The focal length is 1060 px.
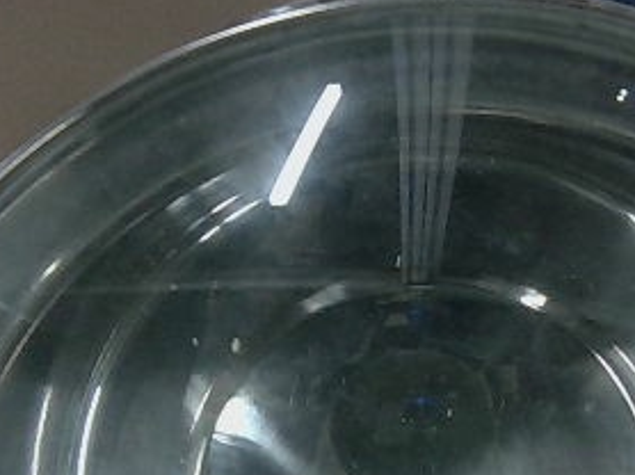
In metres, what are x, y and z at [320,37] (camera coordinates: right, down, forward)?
(0.001, -0.035, 0.191)

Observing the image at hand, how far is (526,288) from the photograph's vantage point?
272 millimetres

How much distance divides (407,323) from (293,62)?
0.108m

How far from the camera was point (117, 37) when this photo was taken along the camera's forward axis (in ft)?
1.061

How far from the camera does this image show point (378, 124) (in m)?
0.217

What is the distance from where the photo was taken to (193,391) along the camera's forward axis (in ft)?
0.910

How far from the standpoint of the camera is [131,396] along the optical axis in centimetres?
26.8

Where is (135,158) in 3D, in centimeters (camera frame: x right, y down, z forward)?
(-3.3, -1.4, 19.8)

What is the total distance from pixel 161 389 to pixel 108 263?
0.064m

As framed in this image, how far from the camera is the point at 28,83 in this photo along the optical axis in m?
0.327

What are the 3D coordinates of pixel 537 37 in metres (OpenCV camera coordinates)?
(0.040, -0.036, 0.192)

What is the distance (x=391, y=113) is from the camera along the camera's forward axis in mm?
212

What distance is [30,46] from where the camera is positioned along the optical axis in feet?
1.068

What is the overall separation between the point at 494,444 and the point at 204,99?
14.0 centimetres

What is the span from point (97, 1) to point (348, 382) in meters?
0.137

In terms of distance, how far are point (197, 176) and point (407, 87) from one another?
0.044 m

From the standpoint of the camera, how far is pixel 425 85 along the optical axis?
0.204m
